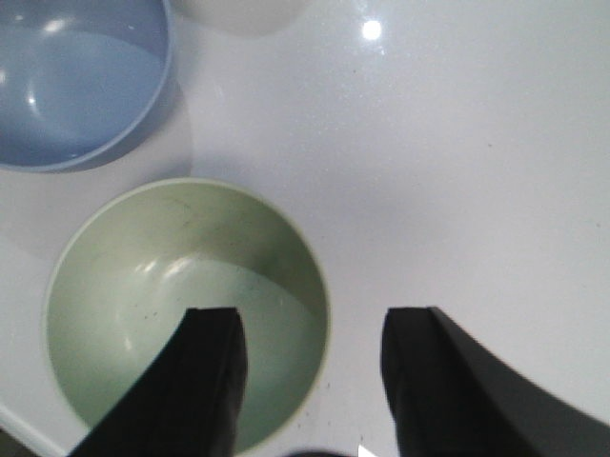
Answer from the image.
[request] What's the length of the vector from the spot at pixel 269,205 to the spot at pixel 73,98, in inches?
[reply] Approximately 6.6 in.
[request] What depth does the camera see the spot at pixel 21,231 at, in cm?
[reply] It's 28.7 cm away.
